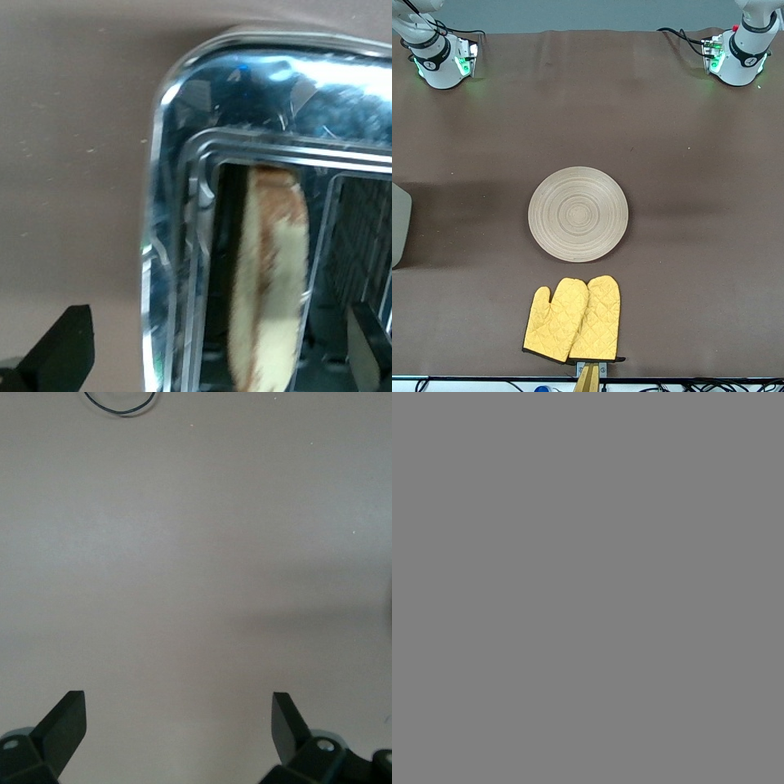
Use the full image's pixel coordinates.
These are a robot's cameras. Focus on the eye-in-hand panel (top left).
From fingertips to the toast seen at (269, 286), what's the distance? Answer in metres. 0.024 meters.
